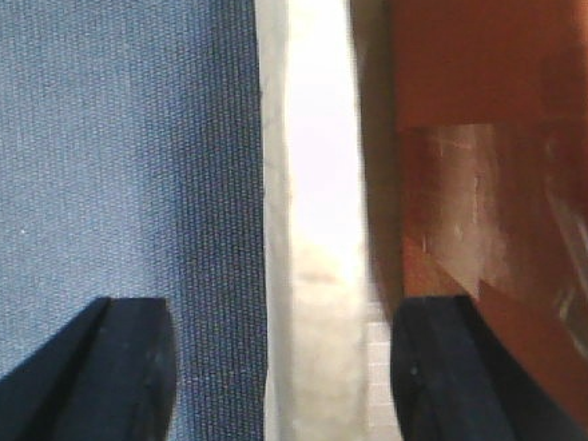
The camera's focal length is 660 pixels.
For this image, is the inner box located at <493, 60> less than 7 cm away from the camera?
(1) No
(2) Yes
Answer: 1
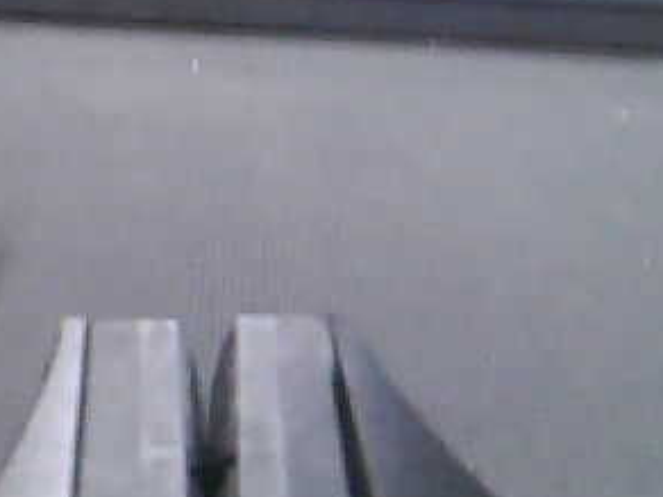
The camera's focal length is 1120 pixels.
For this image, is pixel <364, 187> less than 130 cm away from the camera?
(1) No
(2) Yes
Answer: 2
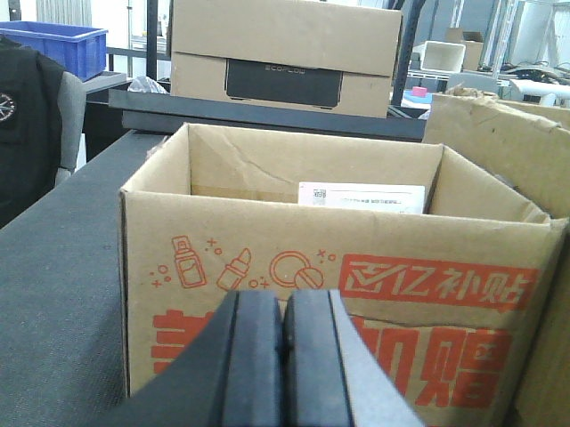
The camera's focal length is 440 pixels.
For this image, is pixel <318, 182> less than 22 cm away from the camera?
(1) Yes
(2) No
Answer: 2
